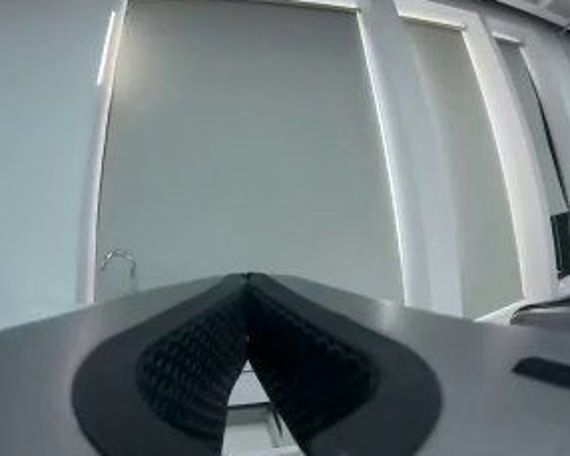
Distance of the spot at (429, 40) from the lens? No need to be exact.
180 centimeters
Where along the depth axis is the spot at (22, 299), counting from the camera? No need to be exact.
102 centimeters
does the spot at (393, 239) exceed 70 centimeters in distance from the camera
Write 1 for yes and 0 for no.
1
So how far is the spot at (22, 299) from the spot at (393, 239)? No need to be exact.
176 centimeters
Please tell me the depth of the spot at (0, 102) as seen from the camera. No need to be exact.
98 centimeters
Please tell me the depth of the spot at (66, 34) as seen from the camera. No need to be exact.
107 centimeters
